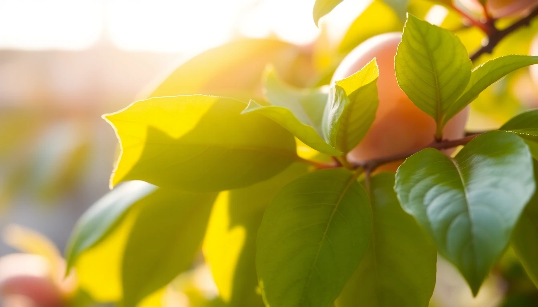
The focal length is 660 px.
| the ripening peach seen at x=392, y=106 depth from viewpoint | 32 cm |
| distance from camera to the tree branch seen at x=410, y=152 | 31 cm |
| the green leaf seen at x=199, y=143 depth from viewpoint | 30 cm |
